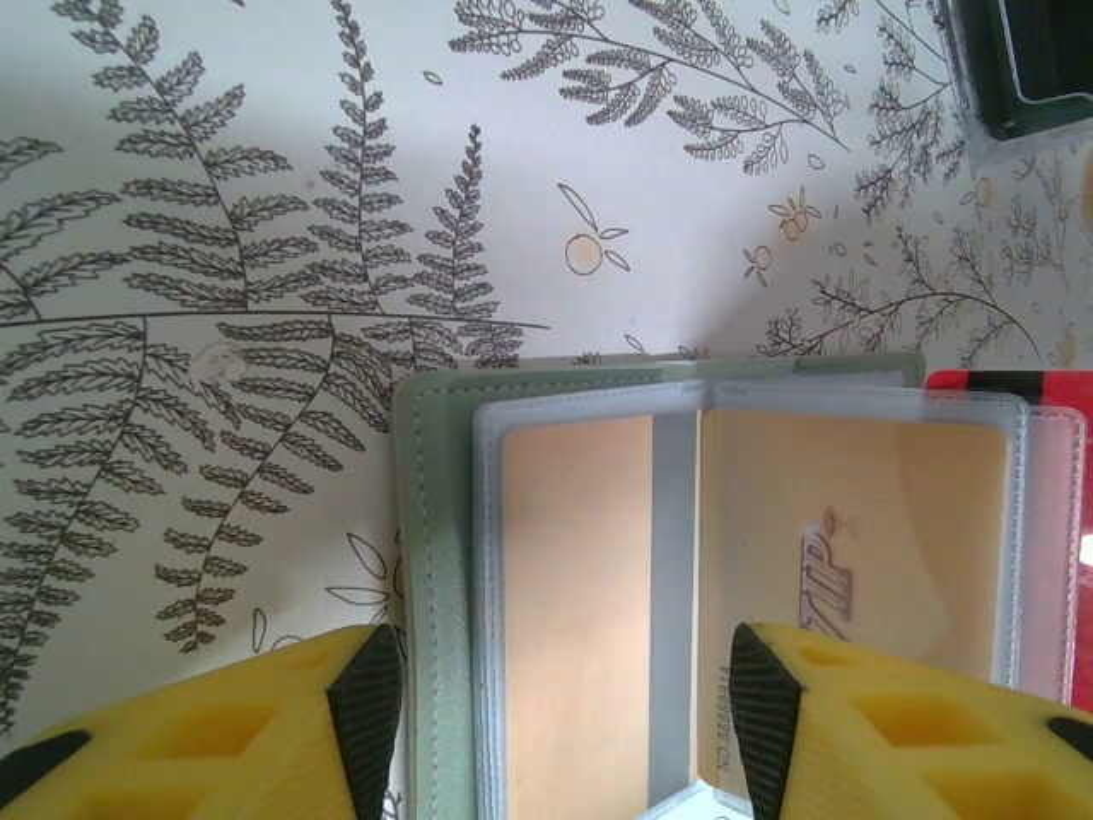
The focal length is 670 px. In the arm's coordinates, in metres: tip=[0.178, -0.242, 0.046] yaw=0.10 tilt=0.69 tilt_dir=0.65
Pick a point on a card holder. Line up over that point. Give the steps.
Card holder: at (658, 434)
Where the gripper would land: (474, 595)
Gap right in the image ≈ 0.042 m
Gap up in the image ≈ 0.024 m
Image right, in the arm's axes = (cos(yaw), sin(yaw)) = (cos(0.10), sin(0.10)) = (0.995, 0.100)
Image up, in the arm's axes = (-sin(yaw), cos(yaw)) = (-0.100, 0.995)
Move = gap right × image right + gap up × image up = 0.042 × (0.995, 0.100) + 0.024 × (-0.100, 0.995) = (0.039, 0.028) m
Goal = tip + move = (0.178, -0.242) + (0.039, 0.028) = (0.217, -0.214) m
Distance to move = √(0.039² + 0.028²) = 0.048 m
Lined up to begin with (within 0.02 m)? 0.048 ≥ 0.02, so no
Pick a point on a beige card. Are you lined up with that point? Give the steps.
Beige card: at (574, 479)
Where the gripper would land: (474, 595)
Gap right in the image ≈ 0.021 m
Gap up in the image ≈ 0.018 m
Image right, in the arm's axes = (cos(yaw), sin(yaw)) = (cos(0.10), sin(0.10)) = (0.995, 0.100)
Image up, in the arm's axes = (-sin(yaw), cos(yaw)) = (-0.100, 0.995)
Move = gap right × image right + gap up × image up = 0.021 × (0.995, 0.100) + 0.018 × (-0.100, 0.995) = (0.019, 0.020) m
Goal = tip + move = (0.178, -0.242) + (0.019, 0.020) = (0.197, -0.222) m
Distance to move = √(0.019² + 0.020²) = 0.028 m
Lined up (within 0.02 m)? 0.028 ≥ 0.02, so no
